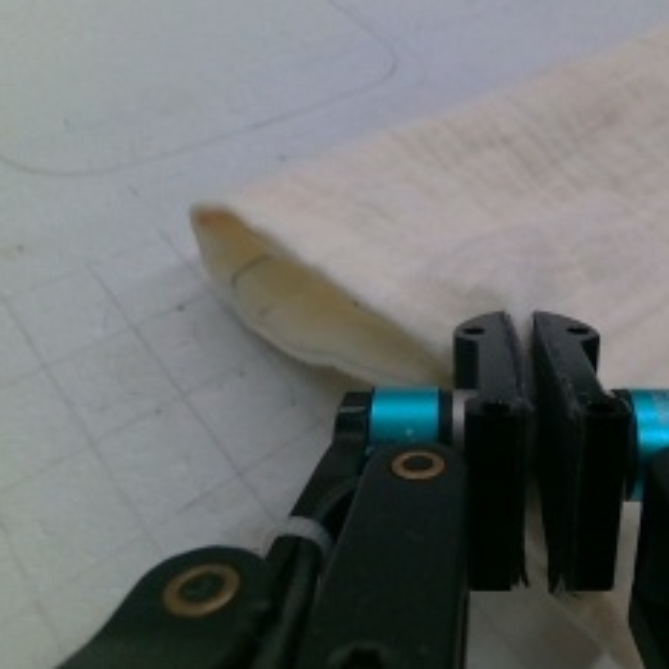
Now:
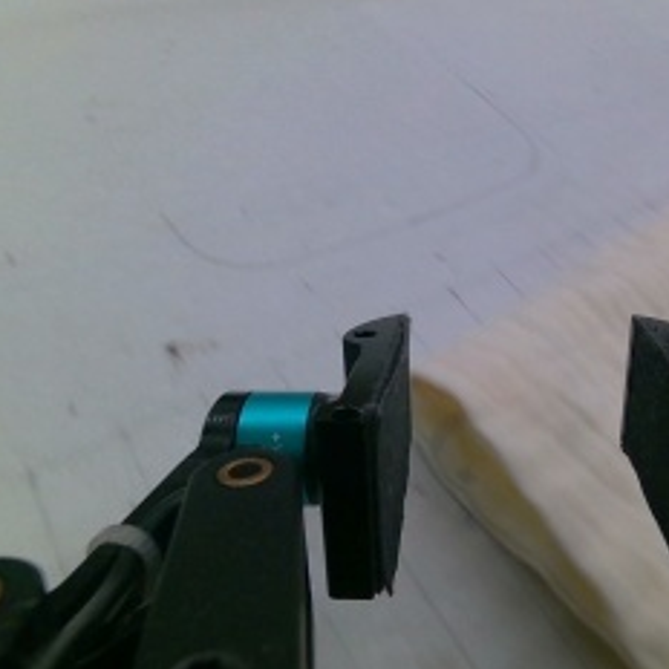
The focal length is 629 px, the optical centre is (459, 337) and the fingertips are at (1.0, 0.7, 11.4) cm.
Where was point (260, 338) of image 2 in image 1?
[75, 241]
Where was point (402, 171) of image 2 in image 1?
[248, 81]
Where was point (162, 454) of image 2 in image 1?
out of view
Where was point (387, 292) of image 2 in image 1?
[223, 192]
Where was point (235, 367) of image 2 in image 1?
[43, 269]
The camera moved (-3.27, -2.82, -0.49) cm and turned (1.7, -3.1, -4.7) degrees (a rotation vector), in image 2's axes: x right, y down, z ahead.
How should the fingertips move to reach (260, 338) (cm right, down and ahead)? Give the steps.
Match in image 1: (75, 241)
Lens distortion: small
Corrected for the turn = (75, 241) rotated by (-1.7, 3.1, 4.7) degrees = (130, 234)
Shift in x = 130 - 260 = -130 px
Pixels from centre = 130 - 459 = -329 px
Depth = (focal length * move right - pixels from centre * move ahead) / shift = (629 * (-3.27) - (-329) * (-0.49)) / (-130) = (-2056.83 - 161.21) / (-130) = -2218.04 / (-130) = 17.1 cm
Right of the camera = (x - centre x) * depth / focal length = (260 - 459) * 17.1 / 629 = -5.4 cm
Down from the camera = (y - centre y) * depth / focal length = (338 - 337) * 17.1 / 629 = 0.0 cm
Offset = (right, down, depth) - fingertips = (-5.4, 0.0, 17.1) - (1.0, 0.7, 11.4) = (-6.4, -0.7, 5.7) cm
If I closed now, would that point be between the fingertips? no
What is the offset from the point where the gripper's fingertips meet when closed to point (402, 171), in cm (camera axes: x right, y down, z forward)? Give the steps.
Match in image 1: (248, 81)
Lens distortion: small
Corrected for the turn = (248, 81) rotated by (-1.7, 3.1, 4.7) degrees = (308, 92)
Shift in x = 308 - 402 = -94 px
Pixels from centre = 308 - 459 = -151 px
Depth = (focal length * move right - pixels from centre * move ahead) / shift = (629 * (-3.27) - (-151) * (-0.49)) / (-94) = (-2056.83 - 73.99) / (-94) = -2130.82 / (-94) = 22.7 cm
Right of the camera = (x - centre x) * depth / focal length = (402 - 459) * 22.7 / 629 = -2.1 cm
Down from the camera = (y - centre y) * depth / focal length = (171 - 337) * 22.7 / 629 = -6.0 cm
Offset = (right, down, depth) - fingertips = (-2.1, -6.0, 22.7) - (1.0, 0.7, 11.4) = (-3.1, -6.7, 11.3) cm
If I closed now, would that point be between the fingertips? no
